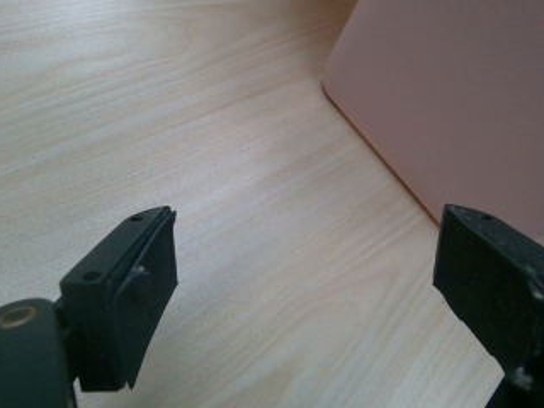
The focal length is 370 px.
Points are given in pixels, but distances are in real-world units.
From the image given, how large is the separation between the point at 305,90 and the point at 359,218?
0.09 metres

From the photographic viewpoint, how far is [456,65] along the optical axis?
6.32 inches

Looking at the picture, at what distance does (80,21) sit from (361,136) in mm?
165

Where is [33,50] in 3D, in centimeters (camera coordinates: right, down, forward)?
(-11.3, -7.3, 17.1)

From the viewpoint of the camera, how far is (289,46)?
0.23 meters

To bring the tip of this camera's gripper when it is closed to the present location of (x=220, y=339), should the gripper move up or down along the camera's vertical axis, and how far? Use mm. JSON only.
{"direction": "down", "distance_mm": 47}

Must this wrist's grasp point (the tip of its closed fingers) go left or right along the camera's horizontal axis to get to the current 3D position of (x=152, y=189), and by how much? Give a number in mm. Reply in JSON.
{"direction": "left", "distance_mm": 63}

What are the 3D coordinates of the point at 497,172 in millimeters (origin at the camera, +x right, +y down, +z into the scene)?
(103, -14, 168)

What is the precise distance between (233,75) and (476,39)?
0.12 m

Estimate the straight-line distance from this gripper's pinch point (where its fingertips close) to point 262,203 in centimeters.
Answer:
6.8

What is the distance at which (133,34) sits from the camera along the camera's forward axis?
0.20 metres

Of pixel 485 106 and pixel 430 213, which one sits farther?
pixel 430 213

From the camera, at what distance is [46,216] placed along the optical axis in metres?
0.14

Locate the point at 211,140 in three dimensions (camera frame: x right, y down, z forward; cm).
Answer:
(-3.0, -3.2, 18.4)

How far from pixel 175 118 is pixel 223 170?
0.04 m

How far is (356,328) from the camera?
166 mm

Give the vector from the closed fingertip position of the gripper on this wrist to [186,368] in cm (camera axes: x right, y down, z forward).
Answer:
(-4.1, 5.4, 2.3)

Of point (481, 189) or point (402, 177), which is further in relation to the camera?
point (402, 177)

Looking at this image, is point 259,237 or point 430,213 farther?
point 430,213

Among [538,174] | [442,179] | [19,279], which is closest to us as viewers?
[19,279]

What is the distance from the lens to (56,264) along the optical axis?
135 millimetres

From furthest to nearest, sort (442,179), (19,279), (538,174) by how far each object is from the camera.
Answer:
(442,179)
(538,174)
(19,279)

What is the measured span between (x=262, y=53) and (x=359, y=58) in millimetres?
61

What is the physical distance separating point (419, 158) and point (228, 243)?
0.11 meters

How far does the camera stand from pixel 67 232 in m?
0.14

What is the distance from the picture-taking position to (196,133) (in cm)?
18.3

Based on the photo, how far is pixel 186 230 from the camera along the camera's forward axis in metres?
0.16
